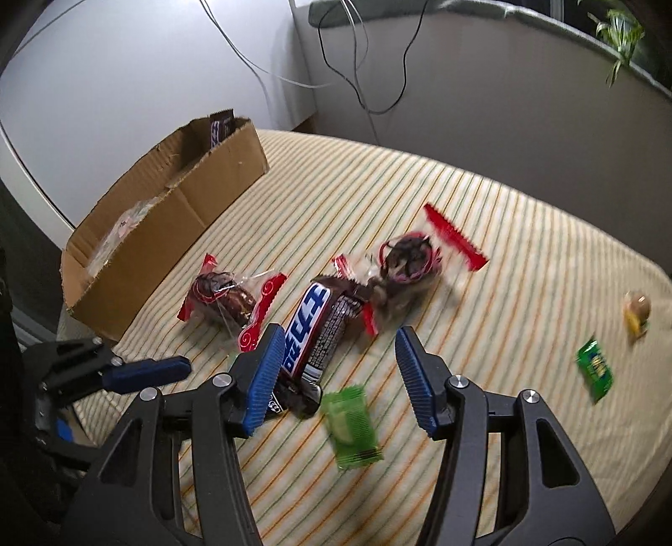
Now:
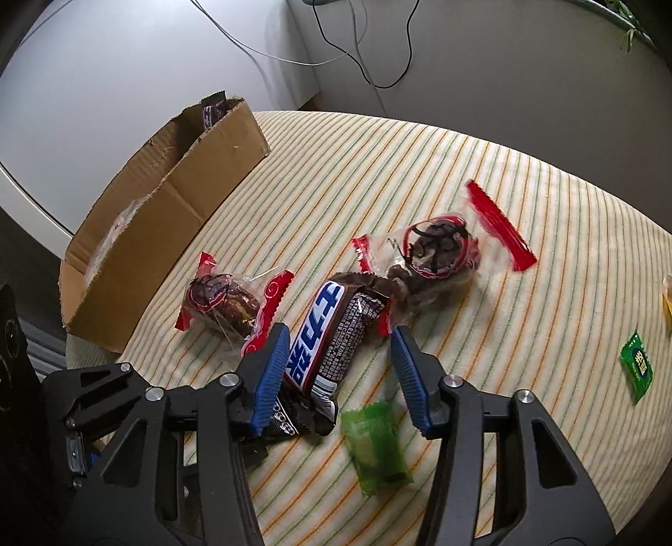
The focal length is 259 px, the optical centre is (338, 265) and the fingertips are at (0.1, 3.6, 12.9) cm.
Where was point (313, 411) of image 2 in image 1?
[300, 394]
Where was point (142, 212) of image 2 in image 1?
[153, 213]
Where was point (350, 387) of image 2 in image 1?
[330, 373]
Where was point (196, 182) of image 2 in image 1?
[202, 191]
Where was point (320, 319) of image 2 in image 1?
[308, 317]
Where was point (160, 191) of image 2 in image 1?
[171, 196]
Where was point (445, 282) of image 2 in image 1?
[413, 286]
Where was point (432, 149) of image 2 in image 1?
[412, 177]
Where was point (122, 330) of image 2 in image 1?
[121, 320]
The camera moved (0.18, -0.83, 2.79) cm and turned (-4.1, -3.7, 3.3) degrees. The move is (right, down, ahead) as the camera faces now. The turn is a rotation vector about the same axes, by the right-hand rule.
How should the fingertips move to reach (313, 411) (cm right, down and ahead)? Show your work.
Match in image 1: (300, 394)
Lens distortion: too large to triangulate
Depth ≈ 11.0 cm
Right of the camera ≈ -1.2 cm
Down from the camera ≈ 7.0 cm
Offset = (right, down, depth) - fingertips = (-1.2, 7.0, 11.0) - (0.1, 3.6, 12.9) = (-1.3, 3.4, -1.9) cm
Is that point where the fingertips would close? no
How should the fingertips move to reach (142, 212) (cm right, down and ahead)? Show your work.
Match in image 1: (153, 213)
Lens distortion: too large to triangulate
Depth ≈ 14.5 cm
Right of the camera ≈ -14.1 cm
Down from the camera ≈ -3.9 cm
Offset = (right, down, depth) - fingertips = (-14.1, -3.9, 14.5) - (0.1, 3.6, 12.9) = (-14.2, -7.5, 1.6) cm
Is that point where the fingertips would close? no
